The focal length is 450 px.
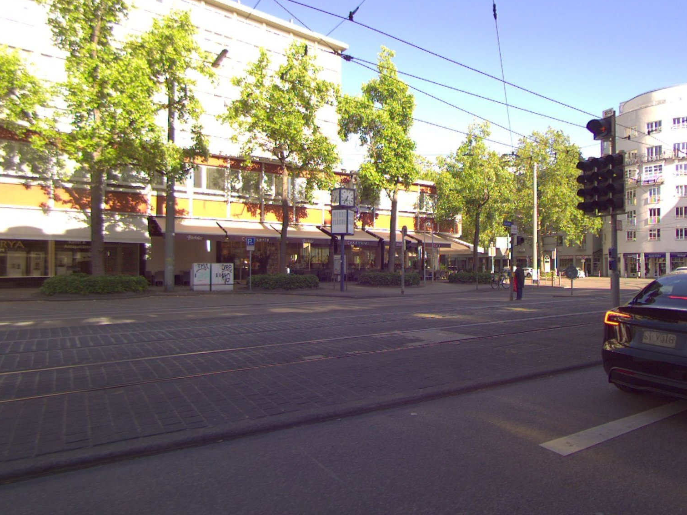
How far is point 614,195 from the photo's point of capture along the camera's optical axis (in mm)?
8246

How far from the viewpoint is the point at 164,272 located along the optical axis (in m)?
22.9

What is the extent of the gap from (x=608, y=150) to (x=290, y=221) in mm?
24049

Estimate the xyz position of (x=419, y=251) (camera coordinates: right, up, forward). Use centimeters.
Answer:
(687, 49, 3973)

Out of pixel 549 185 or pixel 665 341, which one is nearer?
pixel 665 341

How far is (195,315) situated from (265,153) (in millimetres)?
13883

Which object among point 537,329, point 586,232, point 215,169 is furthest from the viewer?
point 586,232

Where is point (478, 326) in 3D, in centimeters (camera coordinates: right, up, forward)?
(288, -142, 941)

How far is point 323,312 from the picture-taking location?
1250 cm

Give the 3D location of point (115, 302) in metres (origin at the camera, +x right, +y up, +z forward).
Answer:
(-8.58, -1.61, 17.52)

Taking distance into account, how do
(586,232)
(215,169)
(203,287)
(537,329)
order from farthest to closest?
1. (586,232)
2. (215,169)
3. (203,287)
4. (537,329)

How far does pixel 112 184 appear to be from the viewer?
83.5ft

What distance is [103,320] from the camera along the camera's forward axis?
10906 mm

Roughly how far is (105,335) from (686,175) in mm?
70312

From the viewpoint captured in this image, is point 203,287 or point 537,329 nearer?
point 537,329

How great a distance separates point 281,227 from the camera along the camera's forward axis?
1037 inches

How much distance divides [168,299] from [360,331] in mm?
11987

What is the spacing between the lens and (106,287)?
20132 millimetres

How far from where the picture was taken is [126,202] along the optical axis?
2568cm

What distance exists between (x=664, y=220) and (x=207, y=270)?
61.4 m

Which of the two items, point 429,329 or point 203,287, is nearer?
point 429,329

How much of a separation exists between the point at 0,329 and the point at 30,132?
13489 millimetres

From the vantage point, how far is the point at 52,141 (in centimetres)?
2148
